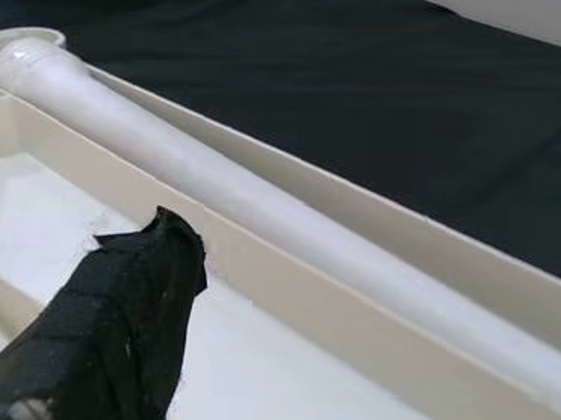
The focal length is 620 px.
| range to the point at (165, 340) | 88 mm. |
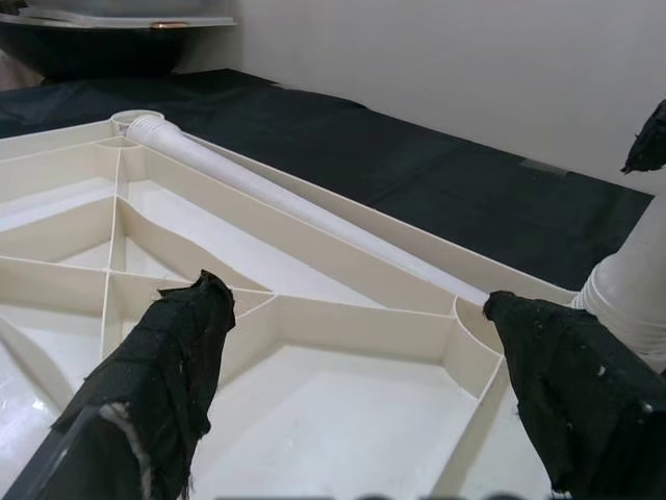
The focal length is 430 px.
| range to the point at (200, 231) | 331 mm. |
